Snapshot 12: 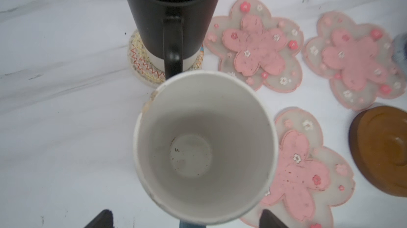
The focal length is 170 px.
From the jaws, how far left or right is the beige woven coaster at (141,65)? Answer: Left 5.6 cm
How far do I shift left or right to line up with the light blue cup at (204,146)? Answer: Right 2.5 cm
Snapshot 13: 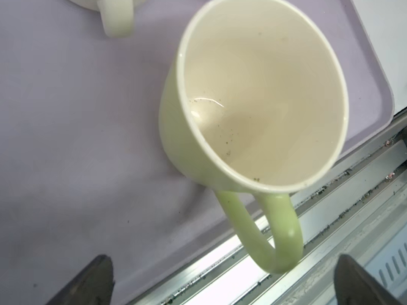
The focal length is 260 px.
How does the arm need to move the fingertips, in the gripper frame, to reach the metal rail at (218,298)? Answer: Left 0.2 cm, down 9.8 cm, forward 5.1 cm
